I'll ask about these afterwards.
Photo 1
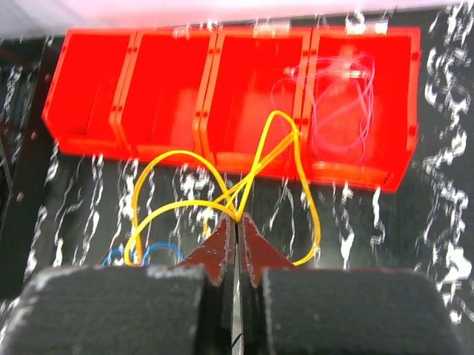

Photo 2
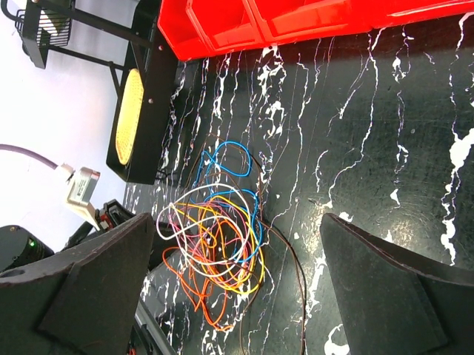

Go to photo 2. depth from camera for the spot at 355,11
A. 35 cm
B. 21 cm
B. 21 cm
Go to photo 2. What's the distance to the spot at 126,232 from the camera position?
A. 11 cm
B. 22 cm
A. 11 cm
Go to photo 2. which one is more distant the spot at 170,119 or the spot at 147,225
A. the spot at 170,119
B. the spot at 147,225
A. the spot at 170,119
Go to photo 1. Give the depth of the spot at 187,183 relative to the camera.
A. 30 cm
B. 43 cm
B. 43 cm
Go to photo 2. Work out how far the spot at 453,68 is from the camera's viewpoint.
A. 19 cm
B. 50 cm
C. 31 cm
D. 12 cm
A. 19 cm
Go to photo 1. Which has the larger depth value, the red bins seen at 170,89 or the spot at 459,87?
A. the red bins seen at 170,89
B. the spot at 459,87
A. the red bins seen at 170,89
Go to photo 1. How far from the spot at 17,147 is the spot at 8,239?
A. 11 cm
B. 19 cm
B. 19 cm
